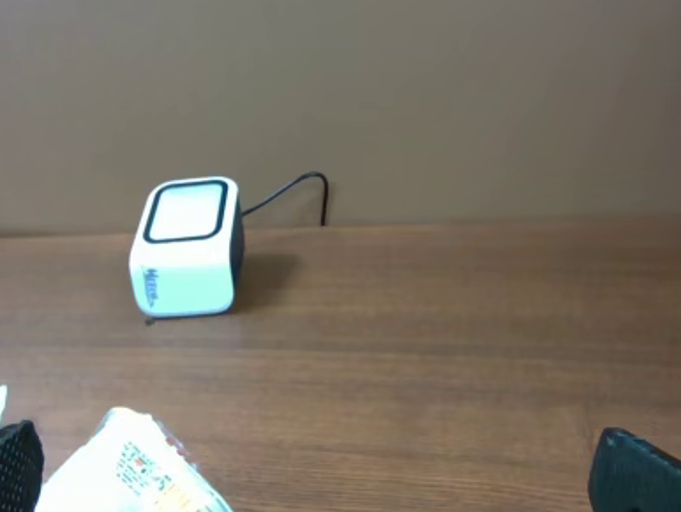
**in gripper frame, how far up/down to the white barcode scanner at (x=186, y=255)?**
Down 13.9 centimeters.

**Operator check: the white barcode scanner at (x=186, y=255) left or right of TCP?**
Left.

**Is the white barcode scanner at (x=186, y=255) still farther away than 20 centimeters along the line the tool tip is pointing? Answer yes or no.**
Yes.

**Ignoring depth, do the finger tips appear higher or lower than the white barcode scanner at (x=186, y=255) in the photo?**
Lower.

